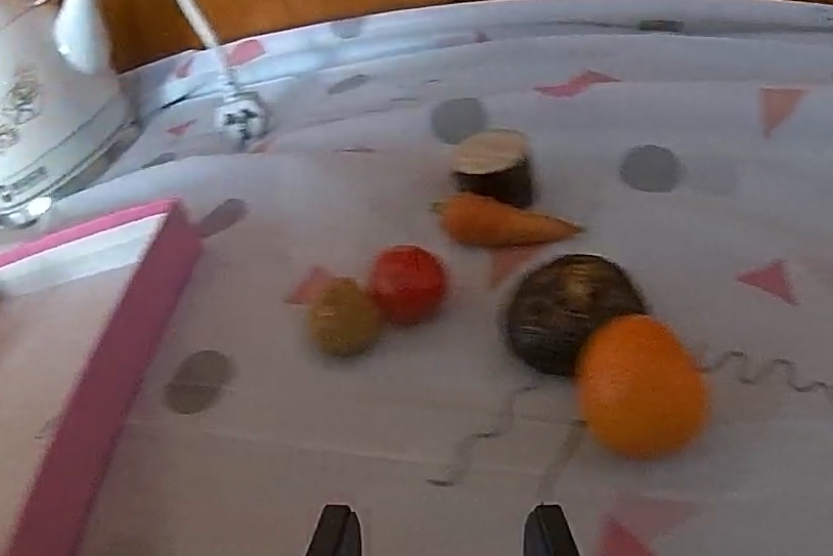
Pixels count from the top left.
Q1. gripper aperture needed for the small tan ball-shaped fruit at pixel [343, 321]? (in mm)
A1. 25

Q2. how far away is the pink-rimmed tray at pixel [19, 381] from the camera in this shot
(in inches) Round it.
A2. 11

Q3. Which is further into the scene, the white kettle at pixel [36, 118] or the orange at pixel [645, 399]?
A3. white kettle

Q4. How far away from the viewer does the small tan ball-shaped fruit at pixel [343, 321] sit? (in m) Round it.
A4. 0.22

